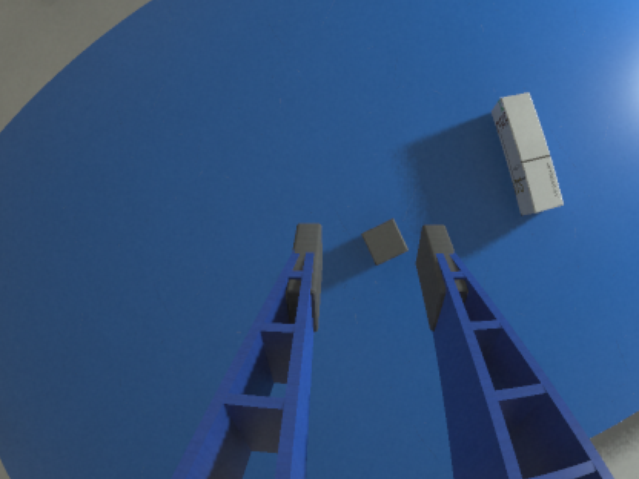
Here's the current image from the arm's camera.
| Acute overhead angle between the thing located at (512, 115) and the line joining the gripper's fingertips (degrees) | 76° |
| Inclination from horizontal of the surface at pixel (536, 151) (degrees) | 0° |
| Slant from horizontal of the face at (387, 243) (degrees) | 0° |
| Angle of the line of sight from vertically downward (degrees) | 13° |
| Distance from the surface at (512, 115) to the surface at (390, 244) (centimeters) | 11.6 cm |
